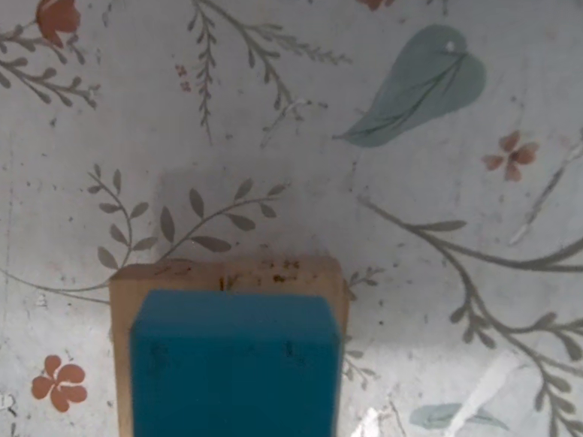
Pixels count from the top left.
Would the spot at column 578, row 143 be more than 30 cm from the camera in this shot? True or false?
False.
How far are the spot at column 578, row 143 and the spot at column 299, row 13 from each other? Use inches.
2.8 in.
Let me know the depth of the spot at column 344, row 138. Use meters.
0.129 m.
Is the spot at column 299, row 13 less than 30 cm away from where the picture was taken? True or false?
True.
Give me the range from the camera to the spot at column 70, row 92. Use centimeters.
12.8 cm.
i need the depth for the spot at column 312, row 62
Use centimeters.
12.6 cm.
